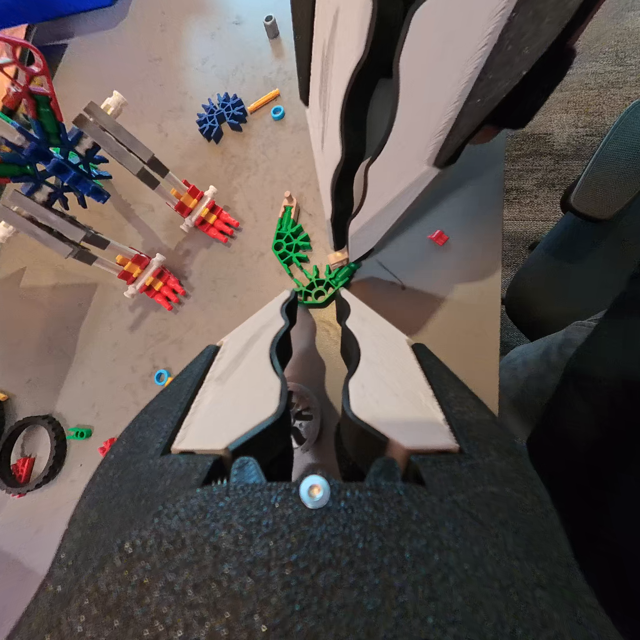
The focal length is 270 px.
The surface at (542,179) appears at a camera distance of 110.5cm.
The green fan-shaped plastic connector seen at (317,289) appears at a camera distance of 15.4cm.
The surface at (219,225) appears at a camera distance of 17.4cm.
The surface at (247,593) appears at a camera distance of 4.0cm.
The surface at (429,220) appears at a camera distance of 15.5cm.
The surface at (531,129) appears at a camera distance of 115.6cm.
